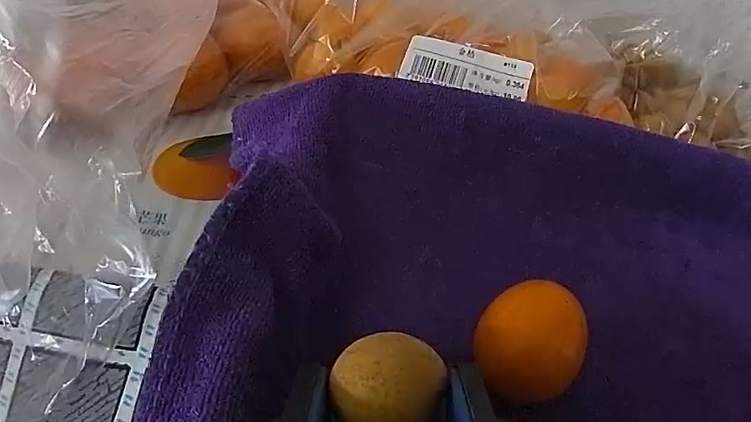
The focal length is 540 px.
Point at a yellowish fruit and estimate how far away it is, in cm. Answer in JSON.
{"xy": [387, 401], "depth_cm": 10.8}
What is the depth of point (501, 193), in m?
0.19
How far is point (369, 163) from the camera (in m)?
0.18
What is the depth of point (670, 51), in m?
0.25
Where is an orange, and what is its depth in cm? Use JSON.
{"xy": [531, 340], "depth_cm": 13.3}
